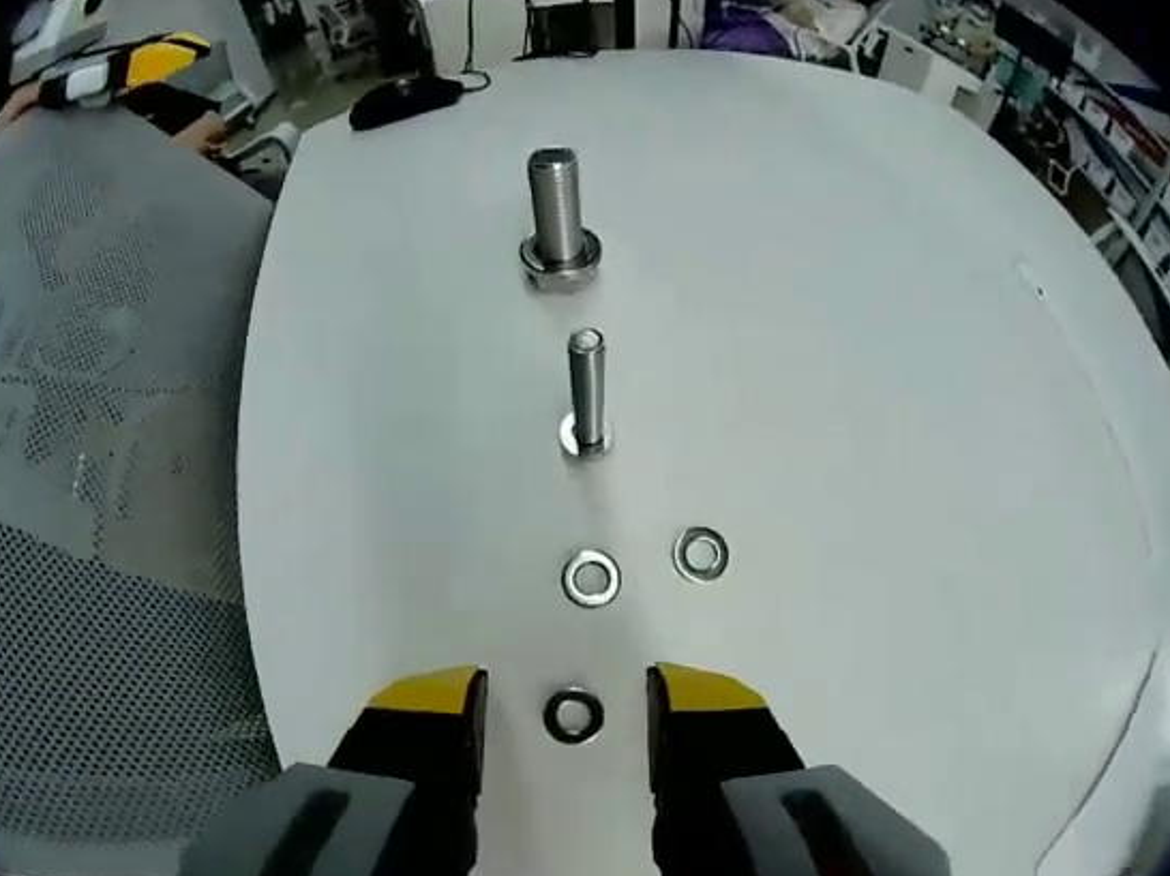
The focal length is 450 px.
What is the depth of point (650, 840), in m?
0.112
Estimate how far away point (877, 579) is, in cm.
13.7
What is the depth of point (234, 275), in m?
0.247
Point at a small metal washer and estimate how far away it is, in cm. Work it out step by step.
Position in the image: (588, 557)
Endpoints: (572, 559), (611, 598)
Span in the image = √((611 - 572)² + (598 - 559)²) = 55 px
Physical span ≈ 1.9 cm
Depth = focal length · physical span / span in the image = 450 · 1.9 / 55 = 15.5 cm
